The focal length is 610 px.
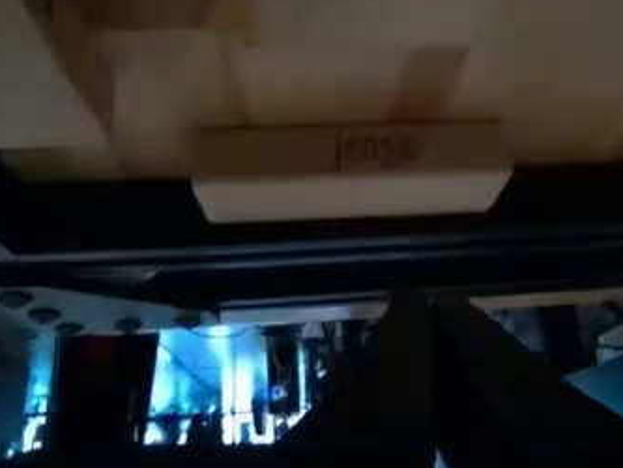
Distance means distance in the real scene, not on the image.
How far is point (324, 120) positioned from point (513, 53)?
46 mm

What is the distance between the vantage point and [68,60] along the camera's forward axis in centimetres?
10.2

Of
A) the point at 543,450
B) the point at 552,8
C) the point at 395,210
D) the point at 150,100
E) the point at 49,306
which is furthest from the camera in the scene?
the point at 49,306

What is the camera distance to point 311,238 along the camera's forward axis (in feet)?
0.531

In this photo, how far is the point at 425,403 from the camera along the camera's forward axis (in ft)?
0.214

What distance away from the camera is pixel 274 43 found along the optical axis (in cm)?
11.9

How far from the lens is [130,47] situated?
11.8cm

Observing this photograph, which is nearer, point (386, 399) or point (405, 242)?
point (386, 399)

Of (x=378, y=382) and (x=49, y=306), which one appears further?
(x=49, y=306)

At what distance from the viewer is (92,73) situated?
0.375 feet

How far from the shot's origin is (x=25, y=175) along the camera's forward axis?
0.164 metres

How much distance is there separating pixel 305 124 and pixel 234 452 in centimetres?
11.6

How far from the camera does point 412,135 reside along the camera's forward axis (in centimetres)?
14.3

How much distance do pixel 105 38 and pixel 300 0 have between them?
0.122 feet

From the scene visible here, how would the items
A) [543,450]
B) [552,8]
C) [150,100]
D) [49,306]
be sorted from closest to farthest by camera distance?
[543,450]
[552,8]
[150,100]
[49,306]

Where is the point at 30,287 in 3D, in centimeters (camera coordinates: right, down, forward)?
(-7.5, 1.4, 17.4)

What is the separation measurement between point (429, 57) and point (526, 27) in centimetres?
2.0

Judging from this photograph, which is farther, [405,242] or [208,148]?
[405,242]

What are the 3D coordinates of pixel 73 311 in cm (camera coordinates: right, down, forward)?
(-7.3, 2.4, 19.8)

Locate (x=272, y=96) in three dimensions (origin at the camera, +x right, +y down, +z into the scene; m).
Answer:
(-0.008, -0.030, 0.135)

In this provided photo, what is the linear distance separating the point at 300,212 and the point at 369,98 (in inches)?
1.39

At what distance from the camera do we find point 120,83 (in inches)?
5.11

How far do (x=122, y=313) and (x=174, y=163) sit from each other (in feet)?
0.218
